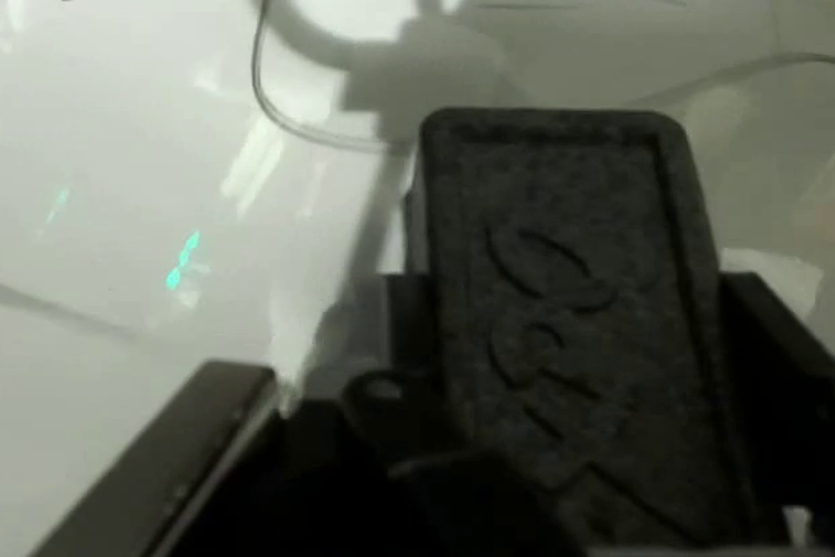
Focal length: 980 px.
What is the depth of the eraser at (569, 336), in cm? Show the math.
Physical size ≈ 4.6 cm
Endpoints: (440, 368), (716, 300)
Size in pixels = sqrt((716 - 440)^2 + (368 - 300)^2) = 284 px
Distance from the camera = focal length * physical size / size in pixels = 980 * 4.6 / 284 = 15.9 cm
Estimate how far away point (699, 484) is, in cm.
13.7
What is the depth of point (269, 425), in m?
0.115
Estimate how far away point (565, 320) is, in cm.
15.1
